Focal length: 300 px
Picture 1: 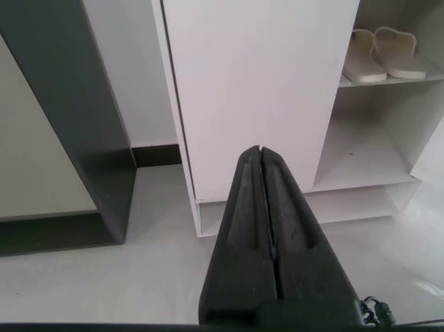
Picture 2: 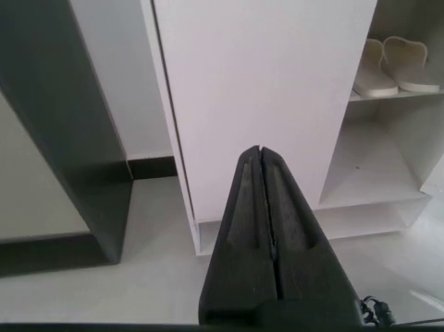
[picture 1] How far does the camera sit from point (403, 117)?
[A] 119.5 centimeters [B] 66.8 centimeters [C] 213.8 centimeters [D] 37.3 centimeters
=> B
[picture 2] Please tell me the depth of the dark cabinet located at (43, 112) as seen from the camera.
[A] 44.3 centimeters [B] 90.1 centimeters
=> A
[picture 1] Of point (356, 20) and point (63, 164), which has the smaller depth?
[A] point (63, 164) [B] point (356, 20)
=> A
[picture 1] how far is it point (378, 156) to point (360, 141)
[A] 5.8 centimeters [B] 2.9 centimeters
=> A
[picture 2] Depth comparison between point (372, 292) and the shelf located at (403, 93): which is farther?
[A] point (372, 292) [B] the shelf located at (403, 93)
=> A
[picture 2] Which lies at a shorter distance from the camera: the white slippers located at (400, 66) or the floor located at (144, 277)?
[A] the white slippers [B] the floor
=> A
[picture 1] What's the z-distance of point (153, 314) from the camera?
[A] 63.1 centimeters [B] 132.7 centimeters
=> A
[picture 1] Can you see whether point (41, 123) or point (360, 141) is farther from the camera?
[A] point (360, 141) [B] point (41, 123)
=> A
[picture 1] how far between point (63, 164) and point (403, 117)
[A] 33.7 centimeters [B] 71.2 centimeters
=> B
